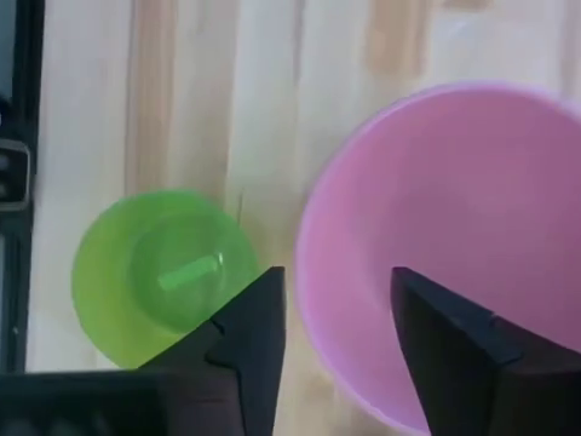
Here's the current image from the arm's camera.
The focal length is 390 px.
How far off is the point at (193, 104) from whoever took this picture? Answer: 0.286 m
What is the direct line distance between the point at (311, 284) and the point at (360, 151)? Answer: 0.060 m
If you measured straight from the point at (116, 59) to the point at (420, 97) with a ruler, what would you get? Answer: 0.231 m
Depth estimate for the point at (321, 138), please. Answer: 0.281 m
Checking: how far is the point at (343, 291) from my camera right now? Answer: 0.187 m
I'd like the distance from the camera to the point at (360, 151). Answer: 0.169 m
